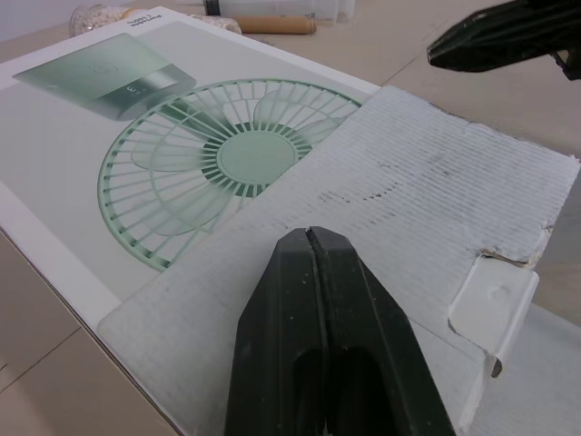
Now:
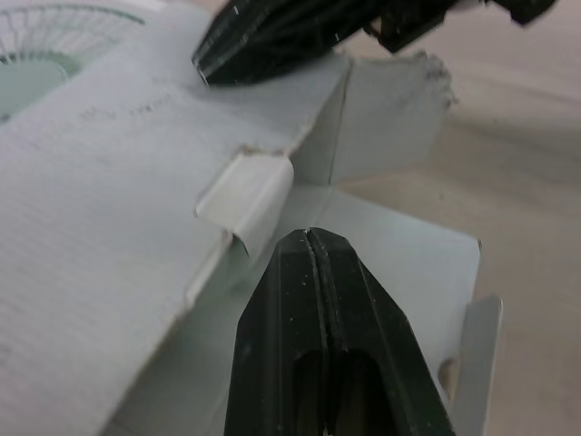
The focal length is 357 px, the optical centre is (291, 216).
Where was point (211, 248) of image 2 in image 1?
[477, 370]
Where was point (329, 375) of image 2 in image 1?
on the gripper
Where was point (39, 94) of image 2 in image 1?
[276, 166]
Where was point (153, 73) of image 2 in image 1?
[376, 157]
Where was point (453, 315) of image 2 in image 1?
out of view
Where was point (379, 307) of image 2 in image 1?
on the gripper
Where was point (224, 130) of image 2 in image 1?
[460, 231]
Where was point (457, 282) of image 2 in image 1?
out of view
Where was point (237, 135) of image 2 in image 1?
[474, 239]
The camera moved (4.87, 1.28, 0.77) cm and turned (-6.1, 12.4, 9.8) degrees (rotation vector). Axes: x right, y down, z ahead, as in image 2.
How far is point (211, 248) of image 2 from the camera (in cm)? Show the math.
Match in image 1: (477, 370)
Lens distortion: small
Without the rotation = (477, 370) rotated by (6.1, -12.4, -9.8) degrees = (400, 293)
Parallax in x = 400 - 211 = 189 px
Pixels from centre = 400 - 291 = 109 px
Depth = (focal length * move right - pixels from centre * move ahead) / parallax = (357 * 4.87 - 109 * 0.77) / 189 = (1738.59 - 83.93) / 189 = 1654.66 / 189 = 8.8 cm
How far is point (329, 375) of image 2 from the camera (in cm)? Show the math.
Match in image 1: it moves with the camera, so can't triangulate
Depth ~ 5.8 cm
